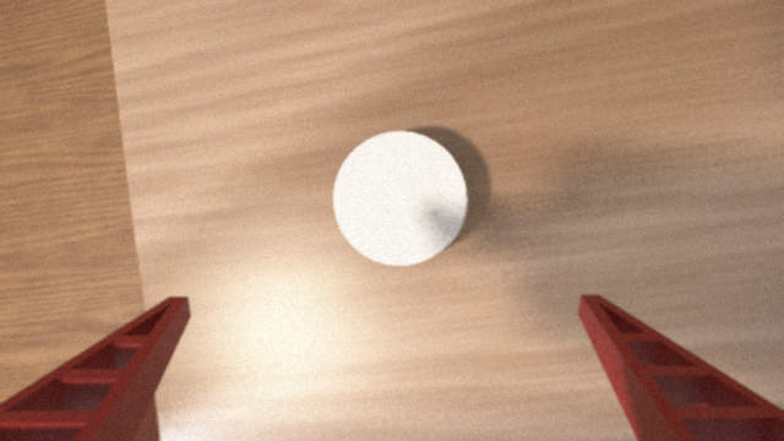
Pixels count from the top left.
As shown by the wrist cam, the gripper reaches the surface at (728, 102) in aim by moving up.
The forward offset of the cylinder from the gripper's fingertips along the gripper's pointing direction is 9.9 cm.
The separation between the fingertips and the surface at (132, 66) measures 19.8 cm.
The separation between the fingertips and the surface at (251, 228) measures 14.2 cm.
